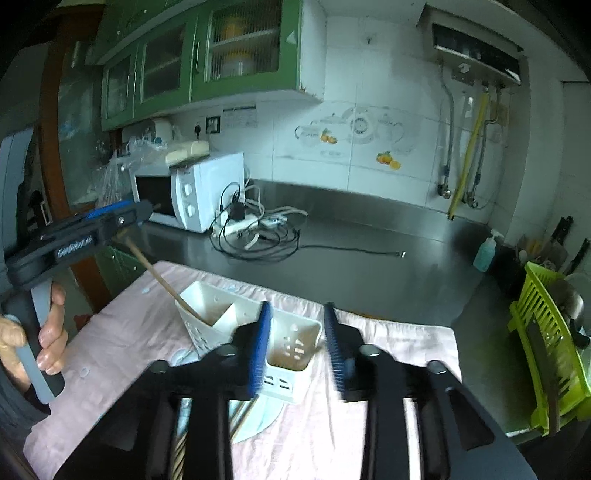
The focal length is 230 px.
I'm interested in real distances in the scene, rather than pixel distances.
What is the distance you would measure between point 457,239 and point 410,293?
18.81 inches

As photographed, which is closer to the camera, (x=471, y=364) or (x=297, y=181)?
(x=471, y=364)

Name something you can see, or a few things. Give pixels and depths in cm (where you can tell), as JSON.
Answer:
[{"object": "pale blue-white plate", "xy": [259, 421], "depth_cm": 26.3}, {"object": "pink cloth", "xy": [122, 332], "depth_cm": 35.9}, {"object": "long wooden chopstick", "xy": [163, 283]}]

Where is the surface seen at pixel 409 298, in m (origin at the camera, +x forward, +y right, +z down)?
(0.530, 0.298, 0.123)

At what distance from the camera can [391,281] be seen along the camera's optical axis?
589 millimetres

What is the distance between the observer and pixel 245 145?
927mm

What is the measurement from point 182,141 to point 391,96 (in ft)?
2.96

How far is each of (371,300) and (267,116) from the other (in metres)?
0.81

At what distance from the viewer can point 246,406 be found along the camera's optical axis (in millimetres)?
284

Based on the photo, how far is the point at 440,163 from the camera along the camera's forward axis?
27.51 inches

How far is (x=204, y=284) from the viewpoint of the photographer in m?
0.32

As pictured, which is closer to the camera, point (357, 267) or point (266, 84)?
point (266, 84)

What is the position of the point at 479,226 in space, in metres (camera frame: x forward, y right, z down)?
(0.720, 0.779, -0.105)

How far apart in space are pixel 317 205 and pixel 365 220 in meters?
0.21

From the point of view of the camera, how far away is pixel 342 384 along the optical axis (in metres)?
0.07

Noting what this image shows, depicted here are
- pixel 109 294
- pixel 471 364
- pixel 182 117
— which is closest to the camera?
pixel 471 364

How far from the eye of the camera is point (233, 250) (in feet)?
2.27

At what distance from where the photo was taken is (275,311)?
0.28 metres
